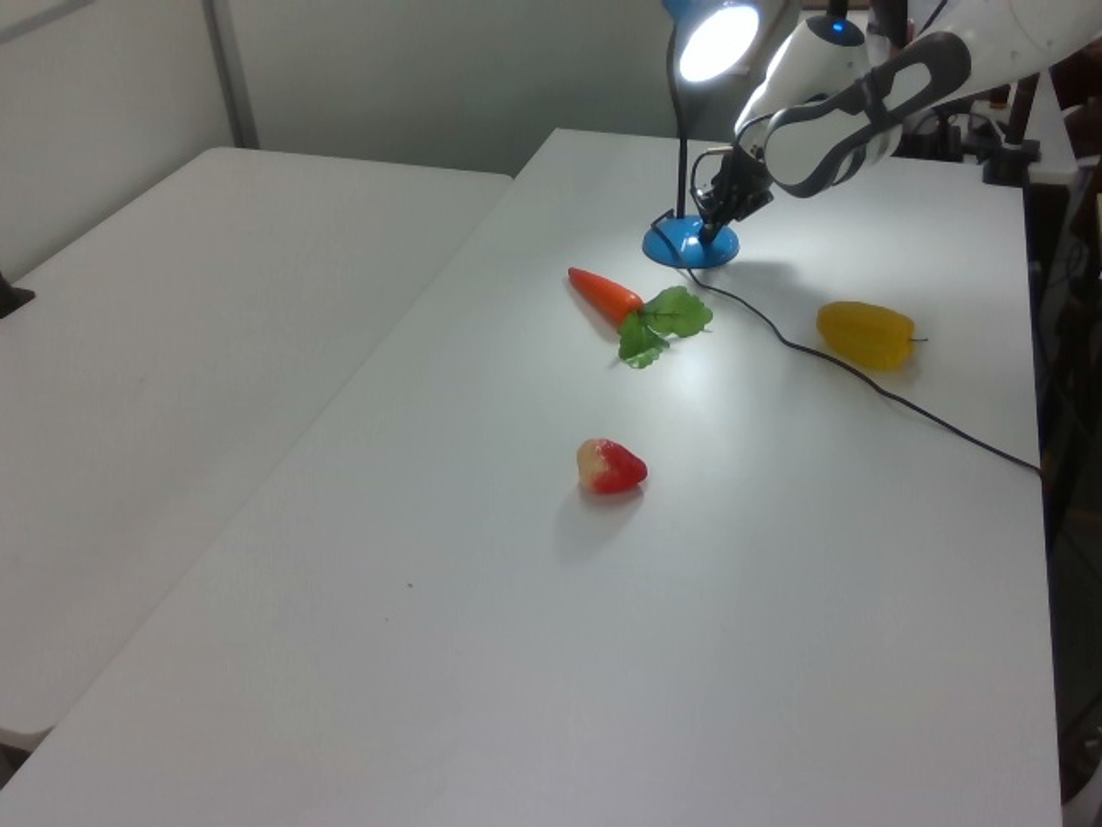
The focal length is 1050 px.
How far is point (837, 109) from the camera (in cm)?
109.7
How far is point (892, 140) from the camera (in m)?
1.198
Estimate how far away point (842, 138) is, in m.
1.105
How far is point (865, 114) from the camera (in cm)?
107.8
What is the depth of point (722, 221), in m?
1.439
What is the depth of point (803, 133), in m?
1.129
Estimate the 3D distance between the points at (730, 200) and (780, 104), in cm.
17.3
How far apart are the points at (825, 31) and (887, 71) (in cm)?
15.2
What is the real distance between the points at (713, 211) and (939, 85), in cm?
44.0
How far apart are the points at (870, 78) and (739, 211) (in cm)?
36.2
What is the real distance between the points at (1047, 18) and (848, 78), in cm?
25.2
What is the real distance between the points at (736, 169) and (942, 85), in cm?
34.3
